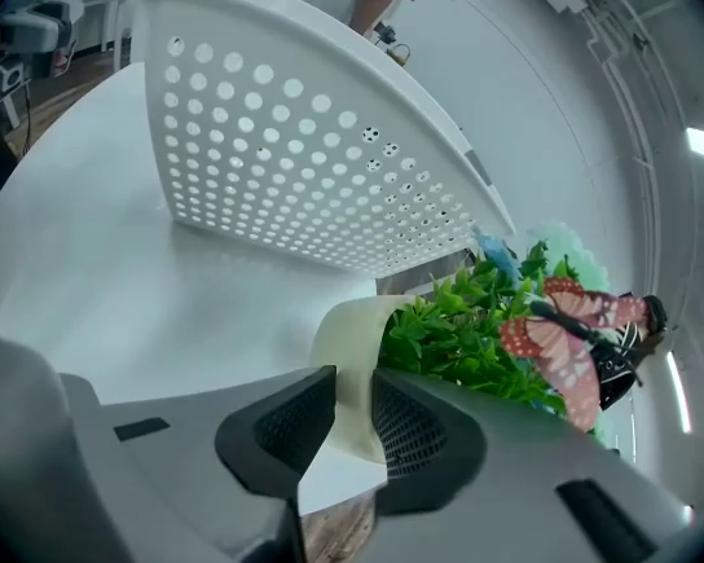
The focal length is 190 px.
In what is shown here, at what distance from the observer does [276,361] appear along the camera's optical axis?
205 millimetres

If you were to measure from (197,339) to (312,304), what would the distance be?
5.33 inches

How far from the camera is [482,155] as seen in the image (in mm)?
1930

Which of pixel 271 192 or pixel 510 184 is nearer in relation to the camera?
pixel 271 192

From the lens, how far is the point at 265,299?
0.212m

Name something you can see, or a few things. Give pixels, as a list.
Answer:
- red butterfly ornament [562, 344]

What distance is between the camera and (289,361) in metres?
0.214

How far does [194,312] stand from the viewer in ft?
0.540

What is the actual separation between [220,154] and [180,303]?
0.486 ft

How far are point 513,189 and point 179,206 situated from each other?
3.156m

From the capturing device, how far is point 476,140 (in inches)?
72.38

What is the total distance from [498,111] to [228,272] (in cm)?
298.0

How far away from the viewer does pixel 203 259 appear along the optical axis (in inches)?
6.96

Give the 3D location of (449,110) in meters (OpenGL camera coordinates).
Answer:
(1.204, 2.092, -1.747)

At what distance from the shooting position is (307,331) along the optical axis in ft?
0.772

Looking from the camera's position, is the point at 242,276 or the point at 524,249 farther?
the point at 524,249

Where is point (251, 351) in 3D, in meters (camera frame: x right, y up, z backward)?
(-0.107, -0.075, -0.191)

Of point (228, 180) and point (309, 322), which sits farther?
point (309, 322)
